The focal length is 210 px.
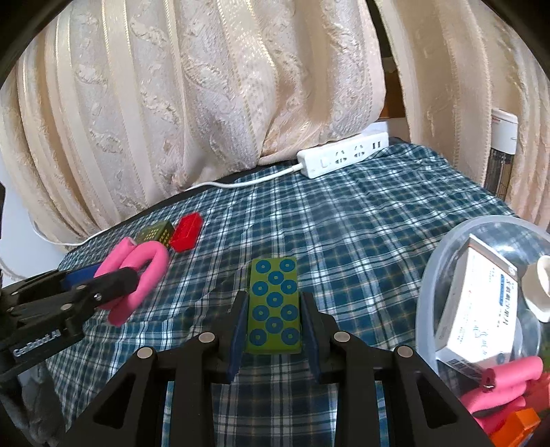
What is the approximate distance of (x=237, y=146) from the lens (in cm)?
35.4

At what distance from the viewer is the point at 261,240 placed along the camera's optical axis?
24.7 centimetres

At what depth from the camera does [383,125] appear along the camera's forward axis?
0.399 metres

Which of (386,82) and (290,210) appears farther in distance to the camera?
(386,82)

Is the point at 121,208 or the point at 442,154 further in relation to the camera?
the point at 121,208

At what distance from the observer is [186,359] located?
64 mm

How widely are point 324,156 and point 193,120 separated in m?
0.232

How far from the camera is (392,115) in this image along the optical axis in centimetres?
37.6

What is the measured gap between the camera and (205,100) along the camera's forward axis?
0.274 metres

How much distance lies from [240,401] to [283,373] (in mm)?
38

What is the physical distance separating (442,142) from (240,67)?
0.453m

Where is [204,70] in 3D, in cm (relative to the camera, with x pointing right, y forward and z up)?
(-11.1, 23.4, 26.6)

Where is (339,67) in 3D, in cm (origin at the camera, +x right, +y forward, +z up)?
(9.0, 21.6, 24.9)

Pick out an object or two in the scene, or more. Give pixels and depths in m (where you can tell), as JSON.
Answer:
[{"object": "blue plaid cloth", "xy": [360, 224], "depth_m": 0.217}, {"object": "white power strip", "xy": [343, 155], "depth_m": 0.328}, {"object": "clear plastic bowl", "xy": [429, 285]}, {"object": "white cylinder", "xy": [503, 134]}]

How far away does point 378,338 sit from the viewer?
124mm

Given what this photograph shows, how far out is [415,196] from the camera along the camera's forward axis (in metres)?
0.228

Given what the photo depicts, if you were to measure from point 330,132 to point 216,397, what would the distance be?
1.170 feet

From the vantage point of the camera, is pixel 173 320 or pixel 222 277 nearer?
pixel 173 320
